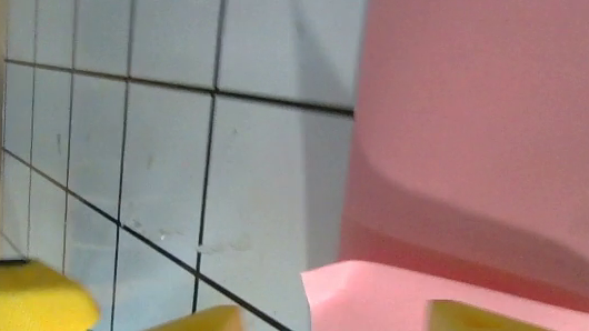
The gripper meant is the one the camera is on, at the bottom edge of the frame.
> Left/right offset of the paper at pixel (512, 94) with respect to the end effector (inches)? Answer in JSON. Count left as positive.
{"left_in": -2.1}
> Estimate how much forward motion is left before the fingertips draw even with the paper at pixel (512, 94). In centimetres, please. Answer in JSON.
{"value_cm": 5.8}
